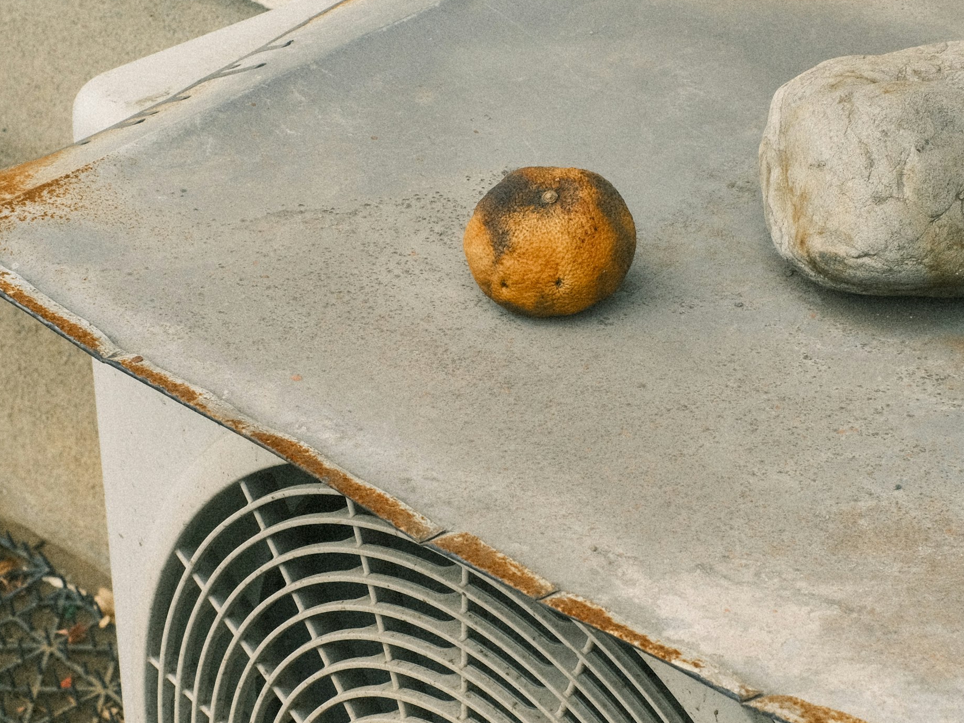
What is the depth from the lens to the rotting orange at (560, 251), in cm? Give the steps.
Edge pixels: (464, 241), (635, 241)
Real size across the view ≈ 13.3 cm
Size in pixels = 635 - 464 = 171 px
Focal length ≈ 1710 px
Distance = focal length * real size / size in pixels = 1710 * 13.3 / 171 = 133.0 cm
